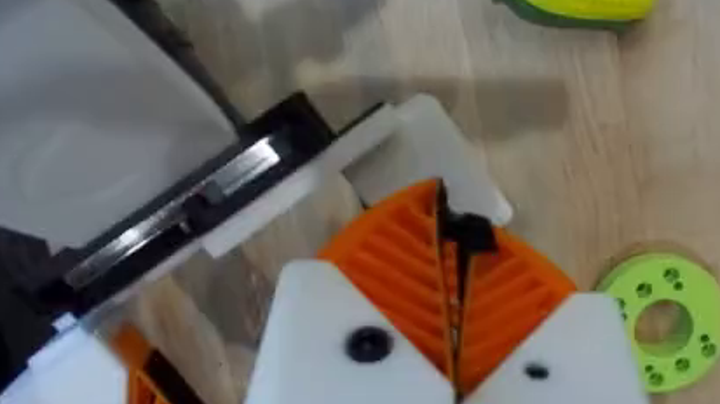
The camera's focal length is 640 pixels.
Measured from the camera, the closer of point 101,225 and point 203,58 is point 101,225.
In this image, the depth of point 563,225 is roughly 389 mm.
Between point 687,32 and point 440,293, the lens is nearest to point 440,293.
